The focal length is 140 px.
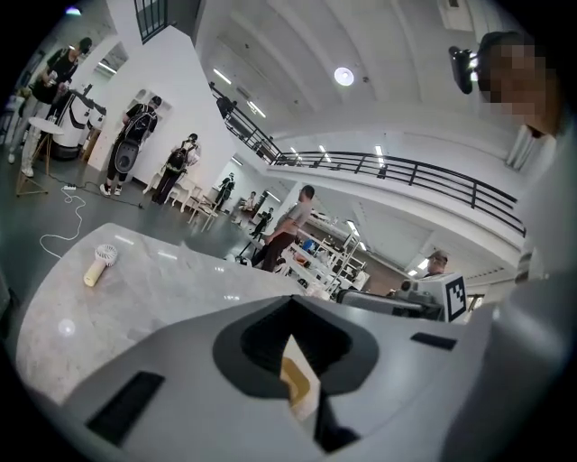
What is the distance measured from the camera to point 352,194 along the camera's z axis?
8.742ft

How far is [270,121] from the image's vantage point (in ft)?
18.036

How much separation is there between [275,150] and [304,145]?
4.267 feet

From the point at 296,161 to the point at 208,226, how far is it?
3609 mm

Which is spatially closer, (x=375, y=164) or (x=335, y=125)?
(x=375, y=164)

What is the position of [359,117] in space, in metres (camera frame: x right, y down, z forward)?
(2.299, -3.769, 3.446)

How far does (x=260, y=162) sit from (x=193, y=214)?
348.5 cm

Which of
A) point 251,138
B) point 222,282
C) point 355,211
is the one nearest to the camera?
point 222,282

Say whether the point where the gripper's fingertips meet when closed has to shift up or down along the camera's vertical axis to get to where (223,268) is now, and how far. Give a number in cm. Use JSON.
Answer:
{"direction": "down", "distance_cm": 11.8}

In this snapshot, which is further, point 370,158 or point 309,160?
point 309,160

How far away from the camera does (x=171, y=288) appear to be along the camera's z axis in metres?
0.304

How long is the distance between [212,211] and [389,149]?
18.417 ft

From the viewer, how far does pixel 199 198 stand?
2962 mm

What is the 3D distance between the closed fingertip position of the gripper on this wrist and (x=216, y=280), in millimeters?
497

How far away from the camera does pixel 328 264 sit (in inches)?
113.50

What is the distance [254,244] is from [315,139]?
5033 mm

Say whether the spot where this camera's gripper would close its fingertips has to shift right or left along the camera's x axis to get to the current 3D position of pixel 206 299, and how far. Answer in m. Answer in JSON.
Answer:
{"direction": "left", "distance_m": 0.268}

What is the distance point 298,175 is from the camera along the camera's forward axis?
12.720ft

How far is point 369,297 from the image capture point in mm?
146

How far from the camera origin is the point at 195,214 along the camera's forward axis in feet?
9.750

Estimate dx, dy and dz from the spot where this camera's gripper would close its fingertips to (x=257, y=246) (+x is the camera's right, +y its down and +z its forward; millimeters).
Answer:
(-612, 232, 2400)

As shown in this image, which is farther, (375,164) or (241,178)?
(241,178)

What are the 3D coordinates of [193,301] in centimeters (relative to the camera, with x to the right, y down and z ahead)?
(-27.7, 20.3, 32.1)

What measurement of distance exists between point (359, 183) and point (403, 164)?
1.228 meters

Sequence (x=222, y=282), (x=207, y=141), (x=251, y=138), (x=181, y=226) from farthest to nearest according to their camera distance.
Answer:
(x=251, y=138), (x=207, y=141), (x=181, y=226), (x=222, y=282)

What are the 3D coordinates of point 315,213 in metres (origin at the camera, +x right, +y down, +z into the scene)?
(0.634, -0.439, 3.231)

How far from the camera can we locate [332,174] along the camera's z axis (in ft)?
9.869
